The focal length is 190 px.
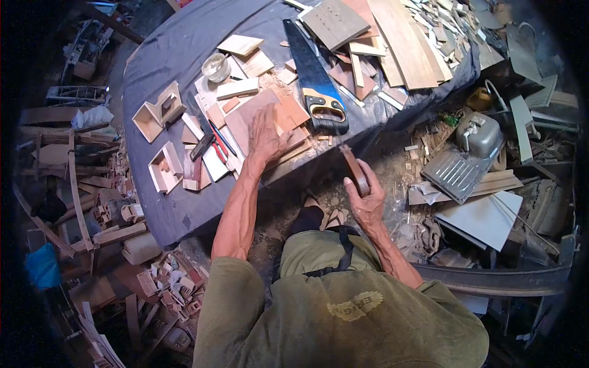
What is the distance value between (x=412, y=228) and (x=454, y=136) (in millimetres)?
847

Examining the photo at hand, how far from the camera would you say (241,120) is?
488 millimetres

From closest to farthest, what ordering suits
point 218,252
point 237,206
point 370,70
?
point 218,252 → point 237,206 → point 370,70

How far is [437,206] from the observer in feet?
3.737

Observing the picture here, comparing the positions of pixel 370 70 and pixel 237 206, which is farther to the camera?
pixel 370 70

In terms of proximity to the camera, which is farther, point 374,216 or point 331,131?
point 331,131

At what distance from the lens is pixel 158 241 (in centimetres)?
58.9

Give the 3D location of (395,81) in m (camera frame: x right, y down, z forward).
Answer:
(0.297, -0.318, 0.475)

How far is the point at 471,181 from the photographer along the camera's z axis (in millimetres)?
852

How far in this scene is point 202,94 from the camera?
0.518 meters

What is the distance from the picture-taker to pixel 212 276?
0.246m

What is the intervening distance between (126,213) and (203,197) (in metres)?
1.712

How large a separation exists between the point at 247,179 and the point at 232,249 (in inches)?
5.55

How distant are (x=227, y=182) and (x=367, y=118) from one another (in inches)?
17.95

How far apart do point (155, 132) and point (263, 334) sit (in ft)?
2.489

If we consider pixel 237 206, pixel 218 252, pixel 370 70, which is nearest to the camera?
pixel 218 252

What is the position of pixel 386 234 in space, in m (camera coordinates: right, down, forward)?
(0.181, 0.110, 0.362)

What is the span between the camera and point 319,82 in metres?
0.502

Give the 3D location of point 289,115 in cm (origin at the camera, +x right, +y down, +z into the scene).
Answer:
(-2.9, -17.4, 46.5)

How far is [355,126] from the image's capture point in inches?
20.00

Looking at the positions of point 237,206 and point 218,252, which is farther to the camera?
point 237,206

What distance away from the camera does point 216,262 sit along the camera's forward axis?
279 mm

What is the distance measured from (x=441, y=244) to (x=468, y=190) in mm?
728
